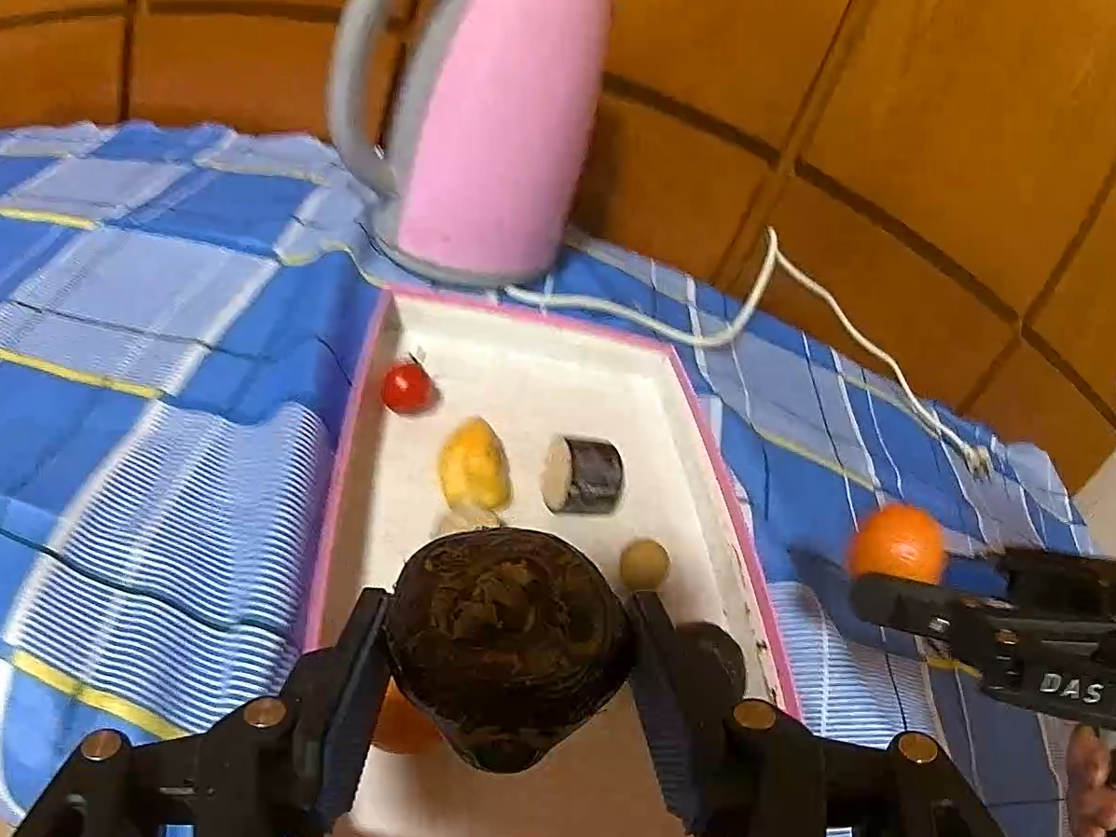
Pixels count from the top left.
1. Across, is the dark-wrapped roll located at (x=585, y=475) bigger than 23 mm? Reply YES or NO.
YES.
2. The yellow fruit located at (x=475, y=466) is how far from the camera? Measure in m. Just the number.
0.249
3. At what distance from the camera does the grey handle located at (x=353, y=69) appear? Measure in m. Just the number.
0.270
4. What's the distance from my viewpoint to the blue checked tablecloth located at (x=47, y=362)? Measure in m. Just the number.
0.248
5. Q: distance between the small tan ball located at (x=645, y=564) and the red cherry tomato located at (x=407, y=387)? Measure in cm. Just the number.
14.0
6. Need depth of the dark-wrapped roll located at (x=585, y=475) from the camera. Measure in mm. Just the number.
251
